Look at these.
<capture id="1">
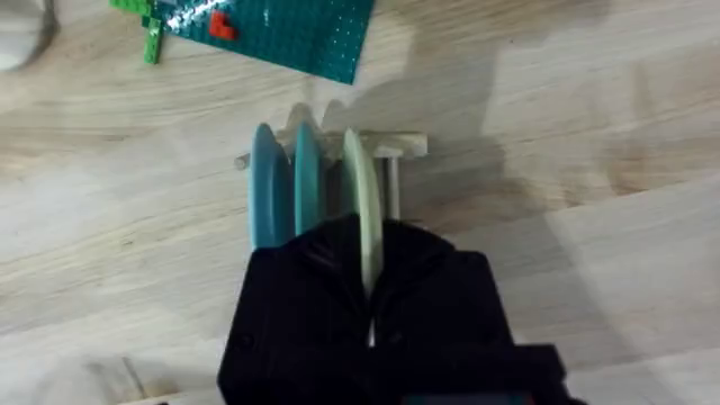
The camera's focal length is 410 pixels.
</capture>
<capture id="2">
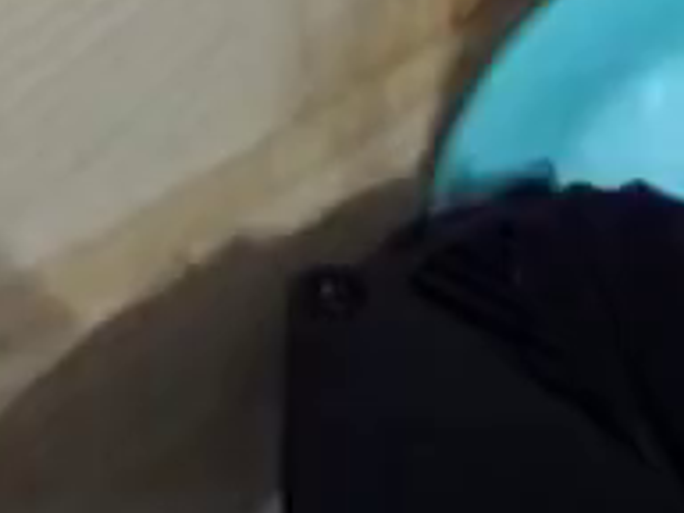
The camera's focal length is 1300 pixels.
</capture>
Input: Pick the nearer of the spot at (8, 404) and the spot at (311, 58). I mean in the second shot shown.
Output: The spot at (8, 404)
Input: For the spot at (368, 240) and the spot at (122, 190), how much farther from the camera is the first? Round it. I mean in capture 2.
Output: 2 inches
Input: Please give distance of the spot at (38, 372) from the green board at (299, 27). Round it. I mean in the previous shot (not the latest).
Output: 16 inches
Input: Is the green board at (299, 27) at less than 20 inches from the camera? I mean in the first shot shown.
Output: Yes
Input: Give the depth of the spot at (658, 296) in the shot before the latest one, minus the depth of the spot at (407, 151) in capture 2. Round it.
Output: 5 inches
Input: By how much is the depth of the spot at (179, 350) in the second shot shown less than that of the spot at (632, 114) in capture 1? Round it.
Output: 5 inches
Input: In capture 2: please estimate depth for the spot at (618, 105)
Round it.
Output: 8 inches
